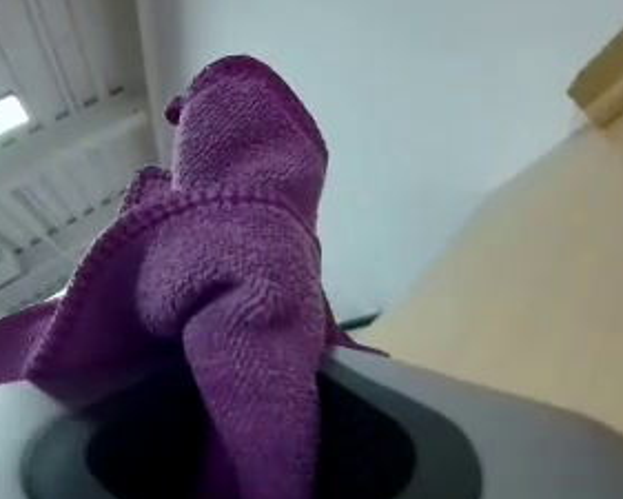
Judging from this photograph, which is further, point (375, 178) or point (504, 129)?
point (375, 178)

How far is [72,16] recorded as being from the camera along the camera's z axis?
4.616 ft

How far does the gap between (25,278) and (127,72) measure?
2862 millimetres

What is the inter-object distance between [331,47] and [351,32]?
9.9 centimetres

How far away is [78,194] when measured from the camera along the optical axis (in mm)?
3035

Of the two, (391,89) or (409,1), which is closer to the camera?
(409,1)

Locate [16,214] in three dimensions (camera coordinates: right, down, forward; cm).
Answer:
(-271.0, -21.7, 241.9)

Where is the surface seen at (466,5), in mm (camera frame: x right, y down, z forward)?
(346, -492, 569)

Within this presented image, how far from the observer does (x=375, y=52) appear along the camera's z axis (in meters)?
0.802

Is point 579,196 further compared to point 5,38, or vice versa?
point 5,38

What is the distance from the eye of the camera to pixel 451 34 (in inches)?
25.03

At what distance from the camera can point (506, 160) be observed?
0.740 metres

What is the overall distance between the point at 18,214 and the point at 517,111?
3.647m

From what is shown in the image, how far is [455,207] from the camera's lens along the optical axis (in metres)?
0.943

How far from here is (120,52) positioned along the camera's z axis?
1.924 m

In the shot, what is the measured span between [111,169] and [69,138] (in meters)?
1.050

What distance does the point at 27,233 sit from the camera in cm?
291.9
